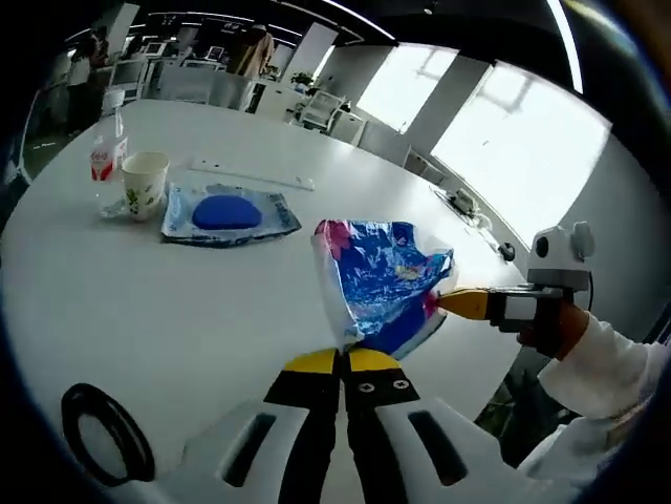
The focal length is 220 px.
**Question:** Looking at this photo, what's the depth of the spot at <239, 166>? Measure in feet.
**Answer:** 1.4 ft.

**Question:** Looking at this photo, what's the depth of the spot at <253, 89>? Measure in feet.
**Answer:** 7.1 ft.

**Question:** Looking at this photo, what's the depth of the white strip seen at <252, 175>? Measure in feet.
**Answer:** 1.4 ft.

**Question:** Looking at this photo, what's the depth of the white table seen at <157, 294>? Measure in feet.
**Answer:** 0.6 ft.

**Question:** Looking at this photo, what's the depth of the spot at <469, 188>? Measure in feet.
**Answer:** 6.9 ft.

